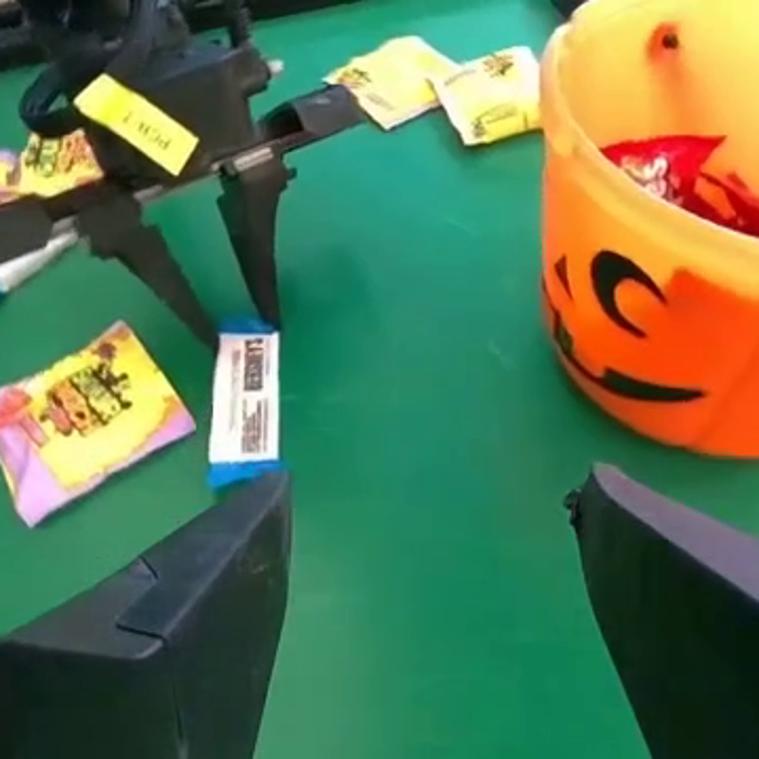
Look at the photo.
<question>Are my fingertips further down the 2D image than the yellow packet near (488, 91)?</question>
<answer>yes</answer>
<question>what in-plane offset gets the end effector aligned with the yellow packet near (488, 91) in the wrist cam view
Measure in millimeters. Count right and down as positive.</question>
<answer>(+61, -75)</answer>
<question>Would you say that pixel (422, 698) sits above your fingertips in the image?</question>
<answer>no</answer>
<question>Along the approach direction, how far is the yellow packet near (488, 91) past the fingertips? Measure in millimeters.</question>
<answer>382</answer>
